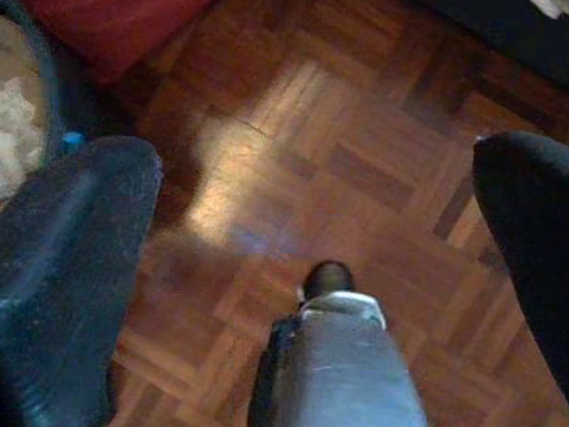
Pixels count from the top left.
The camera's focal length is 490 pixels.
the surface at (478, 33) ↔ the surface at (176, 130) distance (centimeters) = 40.6
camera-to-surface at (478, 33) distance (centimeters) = 60.2
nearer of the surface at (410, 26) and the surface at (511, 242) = surface at (511, 242)
